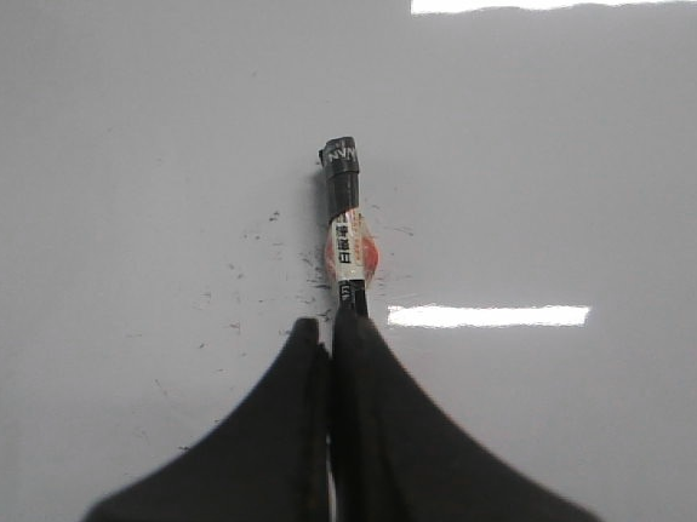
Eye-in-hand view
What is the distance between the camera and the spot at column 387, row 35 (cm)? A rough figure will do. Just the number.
36
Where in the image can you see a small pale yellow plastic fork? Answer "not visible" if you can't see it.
not visible
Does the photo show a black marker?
Yes.
